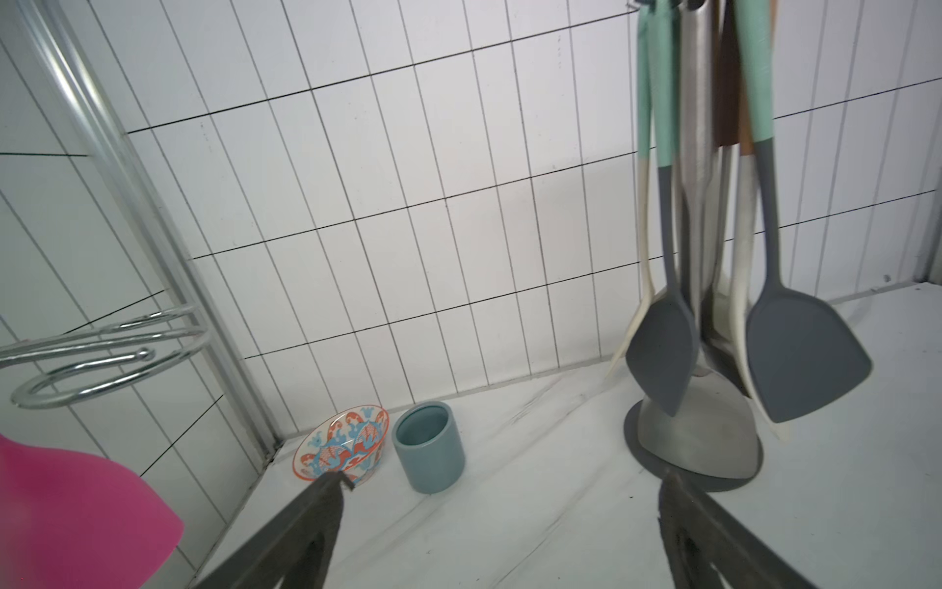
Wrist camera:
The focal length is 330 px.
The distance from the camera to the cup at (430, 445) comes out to 36 cm.
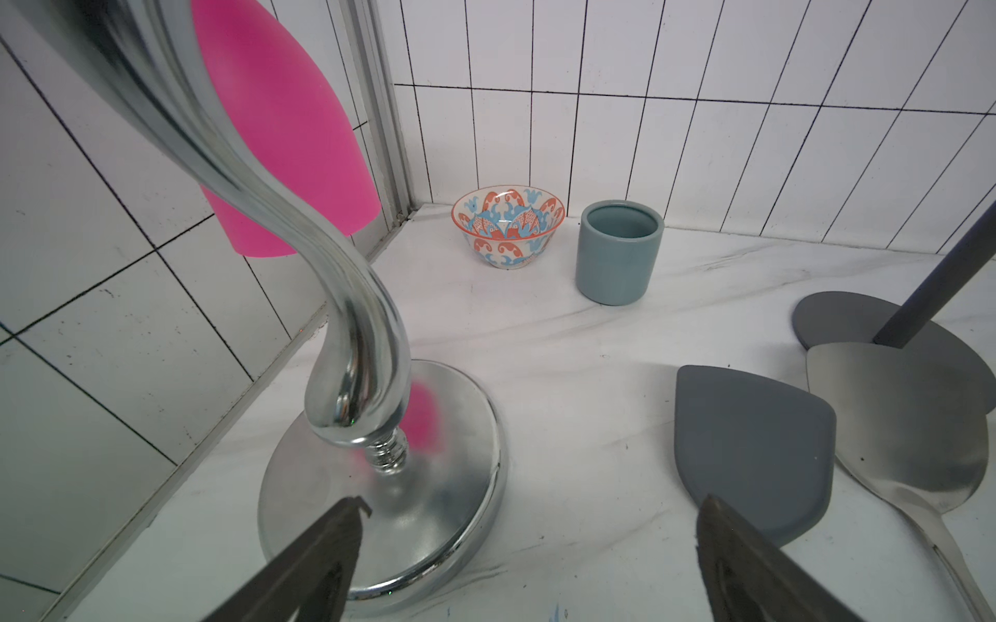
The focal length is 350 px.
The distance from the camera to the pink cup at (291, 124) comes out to 17 cm.
